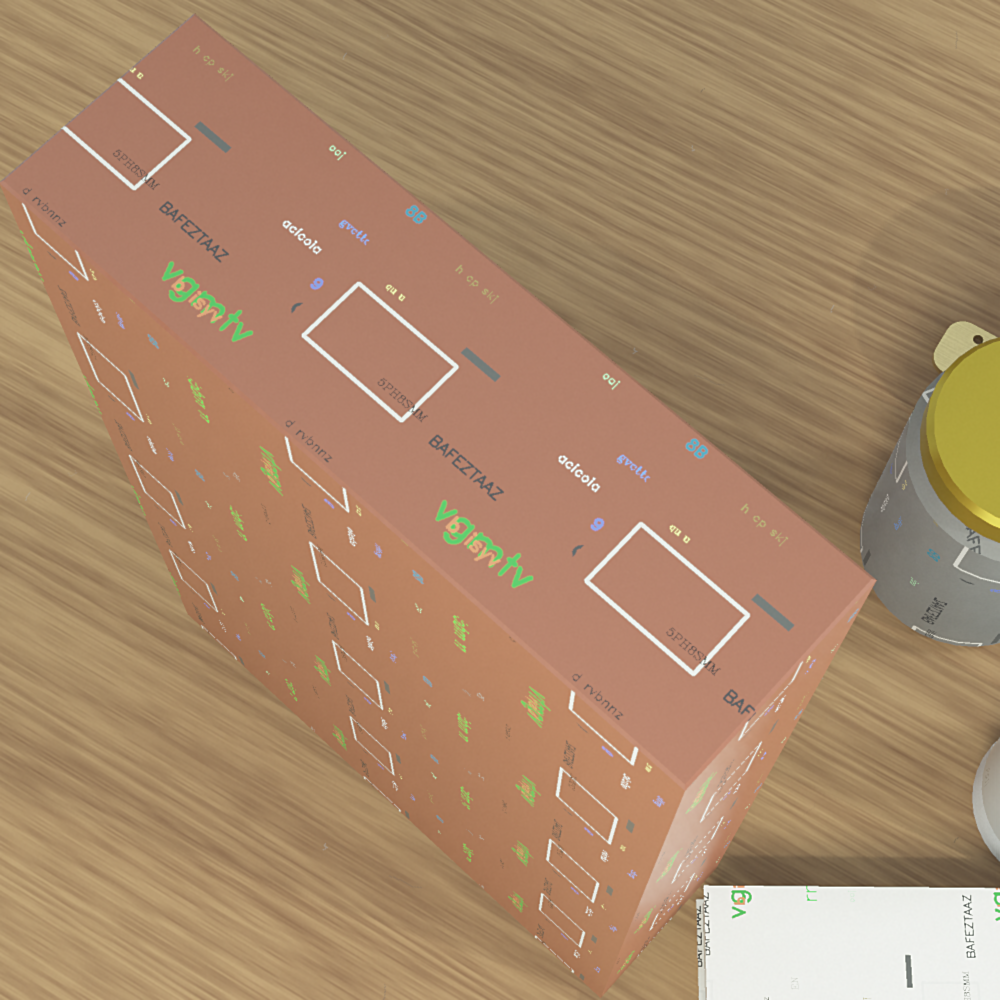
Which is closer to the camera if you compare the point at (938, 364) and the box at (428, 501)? the box at (428, 501)
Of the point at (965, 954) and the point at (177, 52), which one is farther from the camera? the point at (965, 954)
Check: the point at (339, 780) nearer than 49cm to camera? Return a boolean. false
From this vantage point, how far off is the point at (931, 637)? 73.7cm
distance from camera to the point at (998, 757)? 69.0cm
